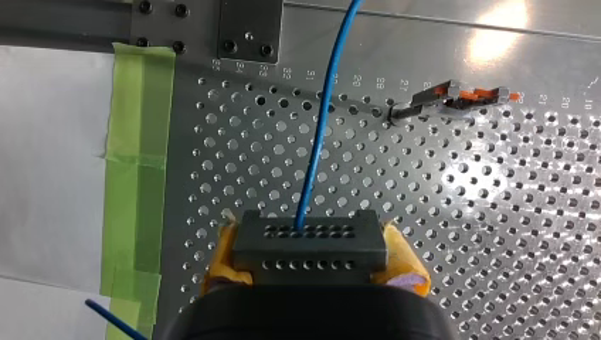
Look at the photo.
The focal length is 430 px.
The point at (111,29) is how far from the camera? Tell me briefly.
Close to 36 cm.
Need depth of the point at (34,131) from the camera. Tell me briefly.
Estimated at 36 cm.
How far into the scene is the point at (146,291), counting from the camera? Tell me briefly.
It's about 38 cm away.
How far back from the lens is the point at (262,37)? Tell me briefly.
The point at (262,37) sits about 35 cm away.
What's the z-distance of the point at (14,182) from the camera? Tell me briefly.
37 cm or so.
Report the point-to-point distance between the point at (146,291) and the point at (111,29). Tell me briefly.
Roughly 23 cm.
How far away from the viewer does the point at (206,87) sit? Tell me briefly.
Roughly 36 cm from the viewpoint.
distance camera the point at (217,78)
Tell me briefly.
Maybe 36 cm.
